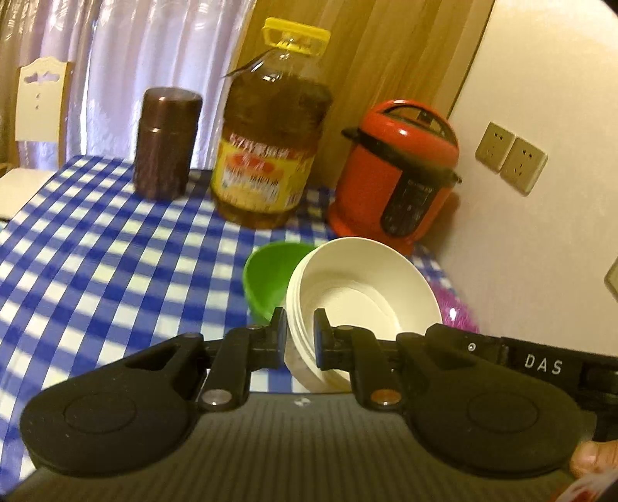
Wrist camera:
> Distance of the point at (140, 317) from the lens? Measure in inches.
Approximately 11.7 inches.
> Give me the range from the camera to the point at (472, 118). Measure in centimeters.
Approximately 53.1 centimeters.
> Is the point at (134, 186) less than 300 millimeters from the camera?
No.
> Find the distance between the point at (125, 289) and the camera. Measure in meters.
Approximately 0.319 meters.
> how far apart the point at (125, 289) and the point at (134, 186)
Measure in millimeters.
Approximately 252 millimeters.
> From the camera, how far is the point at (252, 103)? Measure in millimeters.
Approximately 377 millimeters.
